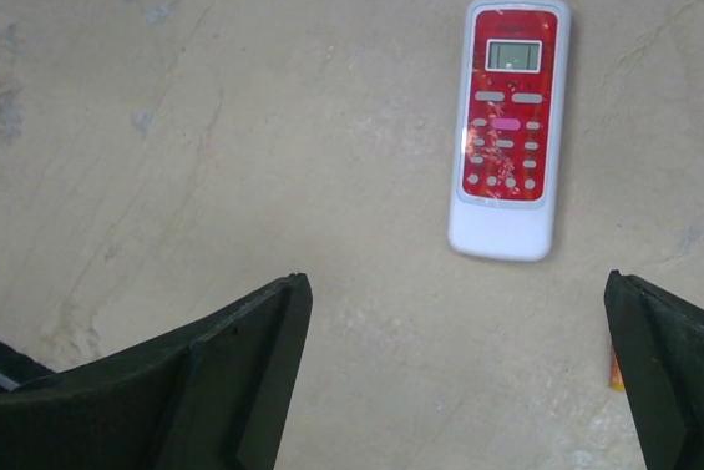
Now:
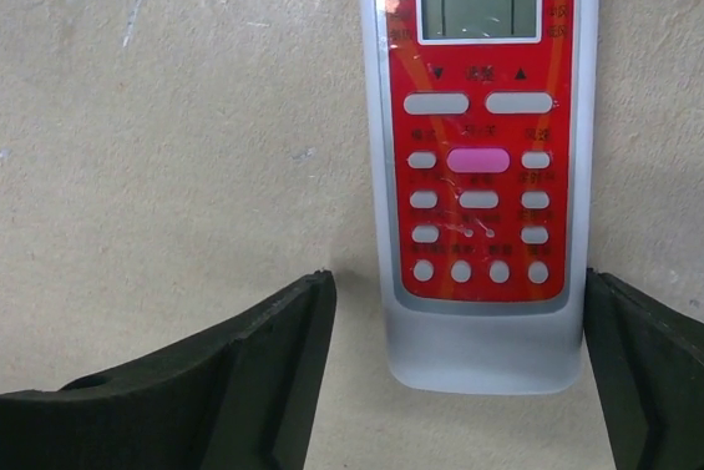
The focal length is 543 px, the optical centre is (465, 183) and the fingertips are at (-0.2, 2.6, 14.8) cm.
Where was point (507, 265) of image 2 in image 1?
[515, 179]
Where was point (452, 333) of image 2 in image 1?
[485, 216]
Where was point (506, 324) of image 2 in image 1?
[512, 213]
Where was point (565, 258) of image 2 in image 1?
[543, 178]
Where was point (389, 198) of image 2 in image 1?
[462, 139]
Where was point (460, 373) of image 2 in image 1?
[486, 241]
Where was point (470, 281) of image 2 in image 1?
[496, 186]
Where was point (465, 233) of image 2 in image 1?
[496, 161]
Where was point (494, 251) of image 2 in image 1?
[509, 172]
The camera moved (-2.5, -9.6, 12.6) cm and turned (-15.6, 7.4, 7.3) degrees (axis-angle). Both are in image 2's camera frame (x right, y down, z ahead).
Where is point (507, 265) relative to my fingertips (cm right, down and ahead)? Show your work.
Same point in image 1: (515, 179)
Lens distortion: small
Corrected for the turn = (515, 179) rotated by (15.6, -7.4, -7.3) degrees = (434, 25)
Parallax in y = 25 − 265 = -240 px
Pixels from centre = 25 − 183 = -158 px
Depth = (focal length × move down − pixels from centre × move ahead) / parallax = (543 × (-9.6) − (-158) × 12.6) / (-240) = (-5212.8 − (-1990.8)) / (-240) = -3222 / (-240) = 13.4 cm
Right of the camera = (x − centre x) × depth / focal length = (507 − 465) × 13.4 / 543 = 1.0 cm
Down from the camera = (y − centre y) × depth / focal length = (265 − 183) × 13.4 / 543 = 2.0 cm
Offset = (right, down, depth) − fingertips = (1.0, 2.0, 13.4) − (-0.2, 2.6, 14.8) = (1.2, -0.6, -1.4) cm
Between the fingers? maybe
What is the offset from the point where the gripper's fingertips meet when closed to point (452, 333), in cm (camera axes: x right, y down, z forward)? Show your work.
Same point in image 1: (485, 216)
Lens distortion: small
Corrected for the turn = (485, 216) rotated by (15.6, -7.4, -7.3) degrees = (409, 68)
Parallax in y = 68 − 333 = -265 px
Pixels from centre = 68 − 183 = -115 px
Depth = (focal length × move down − pixels from centre × move ahead) / parallax = (543 × (-9.6) − (-115) × 12.6) / (-265) = (-5212.8 − (-1449)) / (-265) = -3763.8 / (-265) = 14.2 cm
Right of the camera = (x − centre x) × depth / focal length = (452 − 465) × 14.2 / 543 = -0.3 cm
Down from the camera = (y − centre y) × depth / focal length = (333 − 183) × 14.2 / 543 = 3.9 cm
Offset = (right, down, depth) − fingertips = (-0.3, 3.9, 14.2) − (-0.2, 2.6, 14.8) = (-0.1, 1.3, -0.6) cm
Between the fingers? yes
